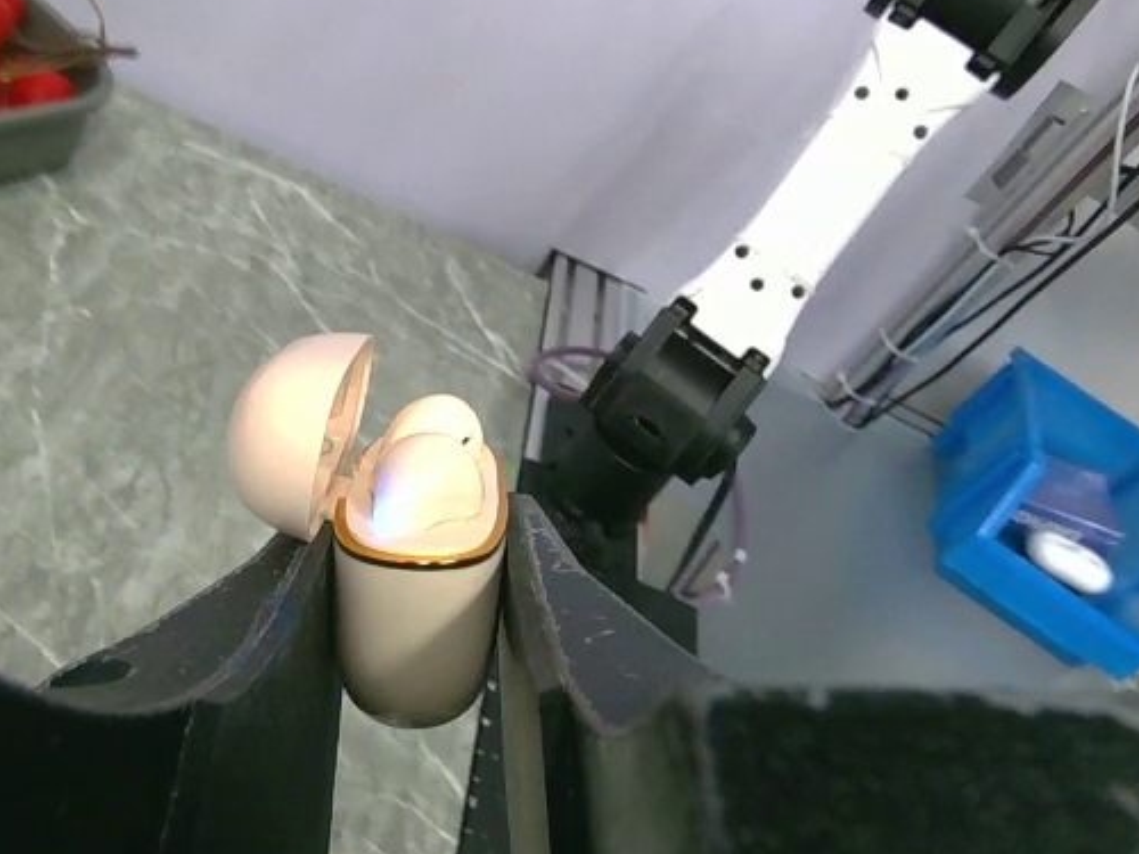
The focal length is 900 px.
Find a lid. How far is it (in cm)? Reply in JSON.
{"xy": [299, 411], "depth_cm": 10.8}
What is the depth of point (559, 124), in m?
0.714
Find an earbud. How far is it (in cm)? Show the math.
Location: (427, 486)
Endpoints: (373, 494), (481, 476)
Size in the image = sqrt((481 - 373)^2 + (494 - 476)^2) = 109 px
True size: about 1.4 cm
Distance = focal length * true size / size in the image = 900 * 1.4 / 109 = 11.6 cm
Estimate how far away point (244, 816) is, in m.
0.072
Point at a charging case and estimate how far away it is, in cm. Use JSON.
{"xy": [415, 604], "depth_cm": 10.7}
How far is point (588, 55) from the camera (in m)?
0.678
